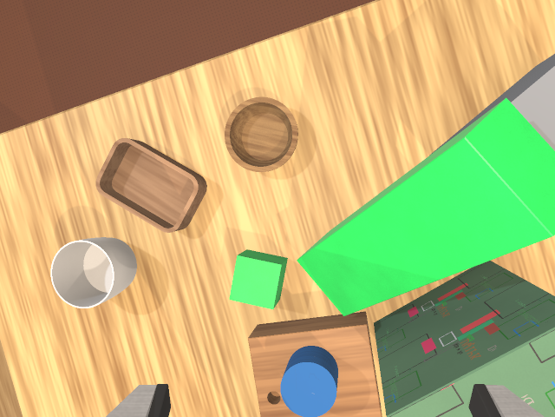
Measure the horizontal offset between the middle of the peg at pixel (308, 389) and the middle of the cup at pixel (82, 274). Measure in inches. about 7 inches
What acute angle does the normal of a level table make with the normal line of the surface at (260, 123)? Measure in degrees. about 0°
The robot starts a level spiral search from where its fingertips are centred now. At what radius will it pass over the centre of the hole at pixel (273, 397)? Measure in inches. about 5 inches
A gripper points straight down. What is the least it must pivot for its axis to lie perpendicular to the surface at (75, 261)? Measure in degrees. about 86°
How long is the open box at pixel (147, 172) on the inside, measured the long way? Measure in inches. about 3 inches
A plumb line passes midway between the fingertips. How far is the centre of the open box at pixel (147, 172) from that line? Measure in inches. about 6 inches
